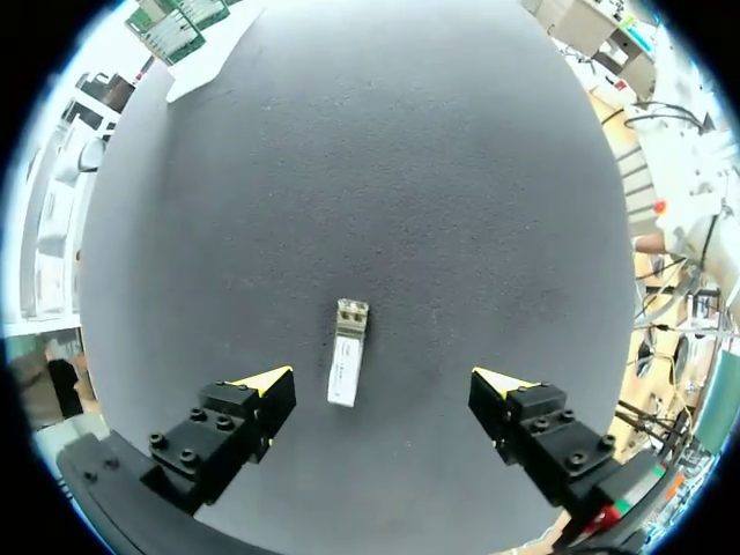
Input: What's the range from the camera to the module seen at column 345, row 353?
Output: 11.5cm.
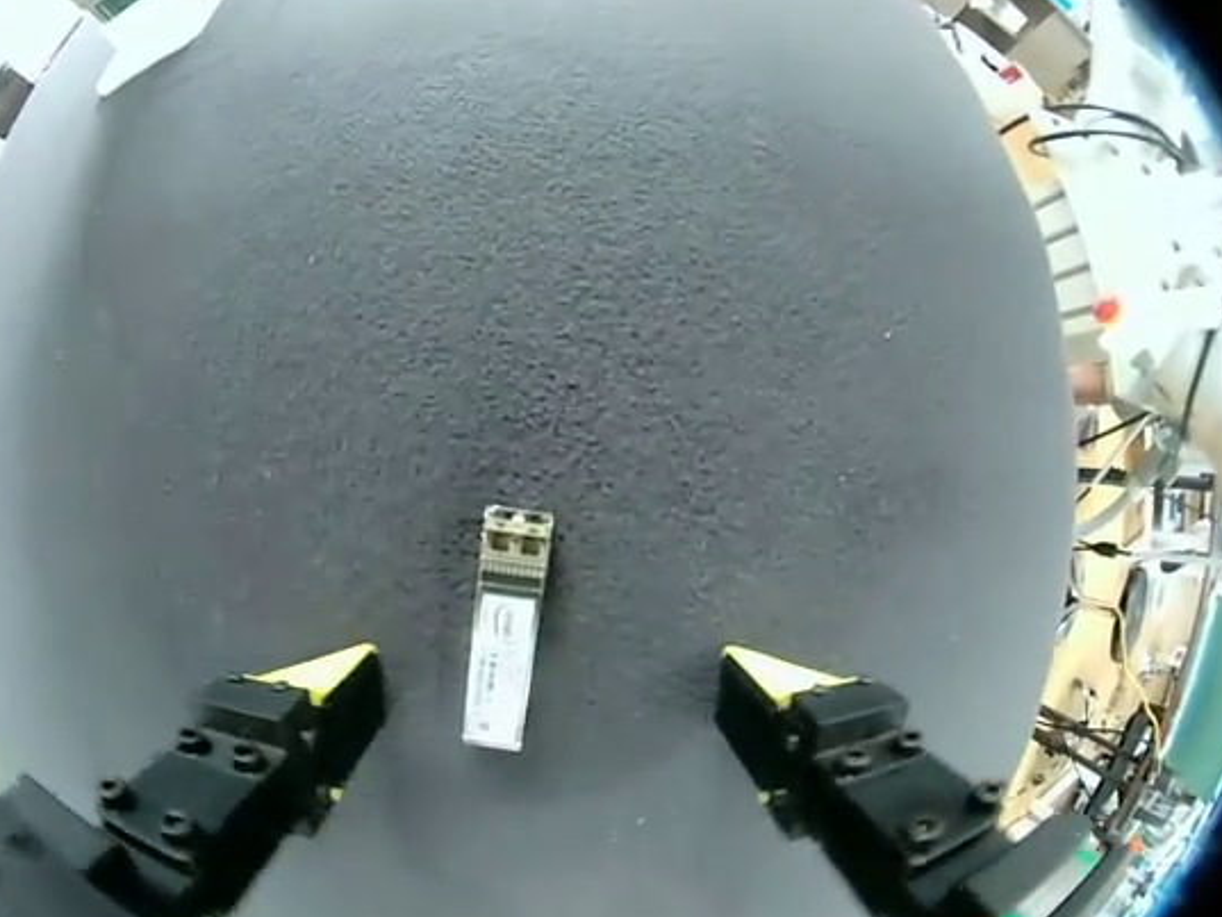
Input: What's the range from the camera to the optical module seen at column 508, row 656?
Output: 9.4cm.
